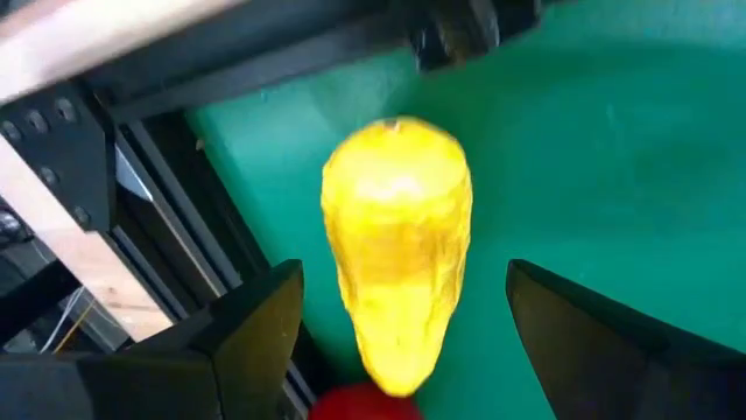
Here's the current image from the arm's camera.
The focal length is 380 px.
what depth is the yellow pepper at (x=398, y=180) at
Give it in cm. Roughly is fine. Its depth is about 8 cm.
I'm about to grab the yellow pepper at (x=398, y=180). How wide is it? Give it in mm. Something like 34 mm.
